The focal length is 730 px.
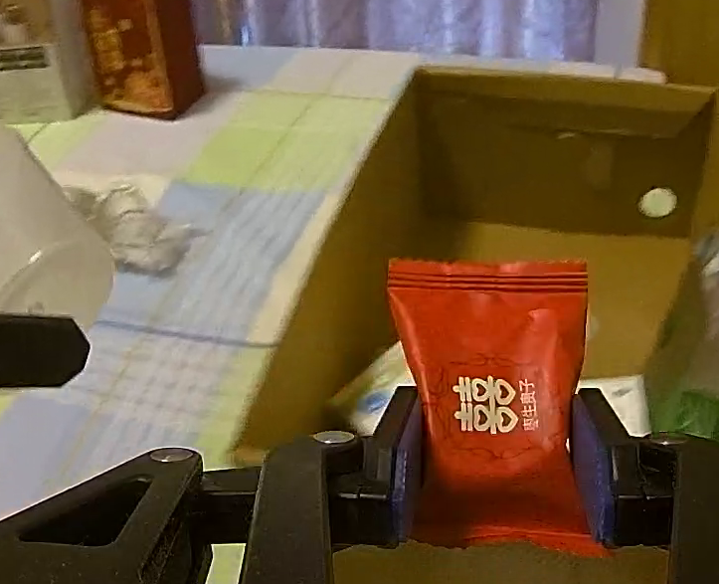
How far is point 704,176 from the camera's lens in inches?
18.18

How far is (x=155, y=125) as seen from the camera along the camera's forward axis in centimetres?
71.5

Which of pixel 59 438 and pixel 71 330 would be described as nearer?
pixel 71 330

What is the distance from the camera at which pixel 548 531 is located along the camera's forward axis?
12.9cm

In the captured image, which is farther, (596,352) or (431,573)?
(596,352)

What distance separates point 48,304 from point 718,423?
0.251 meters

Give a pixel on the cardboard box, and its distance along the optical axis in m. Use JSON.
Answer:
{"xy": [352, 257], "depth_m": 0.385}

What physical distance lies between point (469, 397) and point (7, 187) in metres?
0.131

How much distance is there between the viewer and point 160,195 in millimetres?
621

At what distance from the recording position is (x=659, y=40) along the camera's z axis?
71.0cm

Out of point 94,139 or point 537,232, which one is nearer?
point 537,232

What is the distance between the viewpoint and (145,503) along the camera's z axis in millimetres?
84

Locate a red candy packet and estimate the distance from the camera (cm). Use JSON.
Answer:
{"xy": [491, 386], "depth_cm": 13.9}

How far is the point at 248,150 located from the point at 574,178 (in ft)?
0.990

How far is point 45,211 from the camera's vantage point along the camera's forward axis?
176 mm

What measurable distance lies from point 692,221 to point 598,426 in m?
0.446

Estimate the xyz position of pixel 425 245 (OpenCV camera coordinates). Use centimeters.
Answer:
(4.7, -3.4, 53.8)

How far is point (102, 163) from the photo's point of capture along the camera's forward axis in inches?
26.42

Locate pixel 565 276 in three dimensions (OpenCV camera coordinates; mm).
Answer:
(43, -3, 151)
